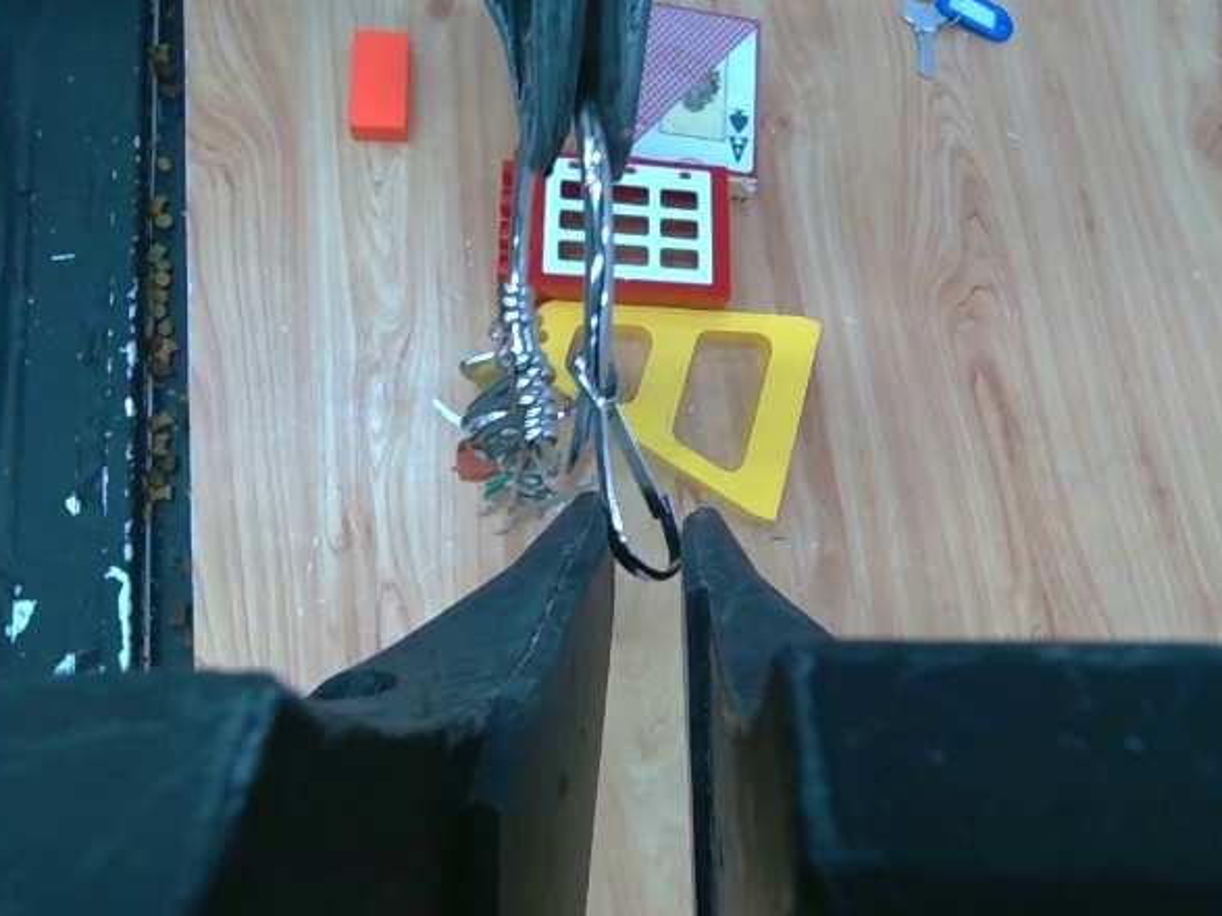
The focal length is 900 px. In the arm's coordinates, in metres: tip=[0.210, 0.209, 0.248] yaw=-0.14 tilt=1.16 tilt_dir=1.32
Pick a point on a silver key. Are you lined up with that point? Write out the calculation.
Silver key: pixel (921, 11)
Spot straight below the gripper: (539, 602)
Error right in the image: about 0.193 m
Error up in the image: about 0.318 m
Image right, in the arm's axes = (cos(yaw), sin(yaw)) = (cos(-0.14), sin(-0.14)) = (0.990, -0.140)
Image up, in the arm's axes = (-sin(yaw), cos(yaw)) = (0.140, 0.990)
Move = error right * image right + error up * image up = 0.193 * (0.990, -0.140) + 0.318 * (0.140, 0.990) = (0.236, 0.288) m
Goal = tip + move = (0.210, 0.209) + (0.236, 0.288) = (0.446, 0.497) m
Length of the move = sqrt(0.236^2 + 0.288^2) = 0.372 m
Lined up (within 0.02 m)? 0.372 >= 0.02, so no
